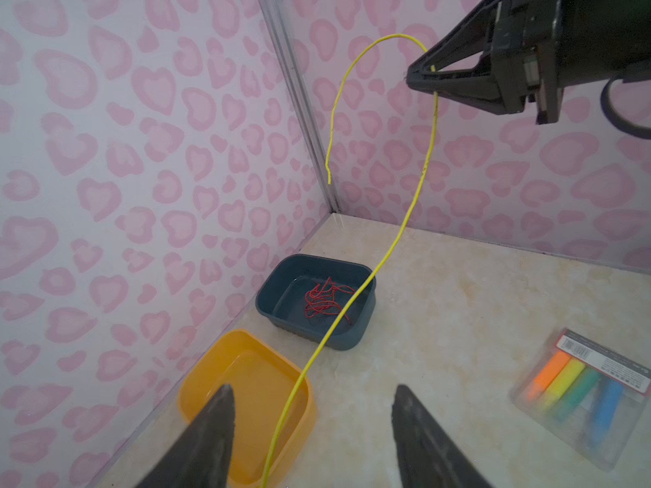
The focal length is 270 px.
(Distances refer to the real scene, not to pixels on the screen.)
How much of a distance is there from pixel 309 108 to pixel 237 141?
0.21 metres

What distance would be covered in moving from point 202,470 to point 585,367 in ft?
1.65

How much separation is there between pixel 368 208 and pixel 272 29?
47.9 centimetres

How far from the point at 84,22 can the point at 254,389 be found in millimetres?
617

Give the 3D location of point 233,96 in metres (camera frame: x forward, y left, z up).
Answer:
(0.575, 0.199, 0.295)

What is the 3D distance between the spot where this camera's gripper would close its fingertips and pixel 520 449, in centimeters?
40.6

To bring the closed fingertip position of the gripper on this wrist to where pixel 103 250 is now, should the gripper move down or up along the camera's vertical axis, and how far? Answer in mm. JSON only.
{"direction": "up", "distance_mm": 40}

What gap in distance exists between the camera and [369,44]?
542 millimetres

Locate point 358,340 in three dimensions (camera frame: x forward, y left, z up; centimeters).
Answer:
(50.2, -5.8, -16.4)

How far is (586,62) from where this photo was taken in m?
0.16

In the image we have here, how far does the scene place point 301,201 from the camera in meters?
0.78

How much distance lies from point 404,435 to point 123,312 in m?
0.57

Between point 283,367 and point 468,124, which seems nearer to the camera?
point 283,367

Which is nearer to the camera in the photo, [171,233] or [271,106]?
[171,233]

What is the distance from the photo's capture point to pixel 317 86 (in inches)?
26.11

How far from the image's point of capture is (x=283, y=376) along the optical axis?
506mm

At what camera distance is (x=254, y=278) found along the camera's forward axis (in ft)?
2.31

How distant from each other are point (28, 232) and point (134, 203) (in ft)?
0.47

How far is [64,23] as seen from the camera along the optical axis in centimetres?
37.2

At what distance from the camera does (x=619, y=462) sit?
1.066 ft

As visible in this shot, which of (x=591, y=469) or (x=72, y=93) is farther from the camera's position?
(x=72, y=93)

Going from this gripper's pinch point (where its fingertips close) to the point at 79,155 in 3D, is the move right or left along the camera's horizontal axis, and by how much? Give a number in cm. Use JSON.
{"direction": "left", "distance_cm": 38.0}

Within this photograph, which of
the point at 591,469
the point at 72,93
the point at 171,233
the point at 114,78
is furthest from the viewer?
the point at 171,233

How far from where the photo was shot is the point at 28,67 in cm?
35.3

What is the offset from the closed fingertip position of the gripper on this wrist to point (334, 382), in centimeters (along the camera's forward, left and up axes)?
(38.3, -2.0, -17.5)

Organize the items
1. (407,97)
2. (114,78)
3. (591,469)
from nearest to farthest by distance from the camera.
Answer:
(591,469), (114,78), (407,97)

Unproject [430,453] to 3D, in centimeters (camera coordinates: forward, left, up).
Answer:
(6.6, -2.5, -4.6)
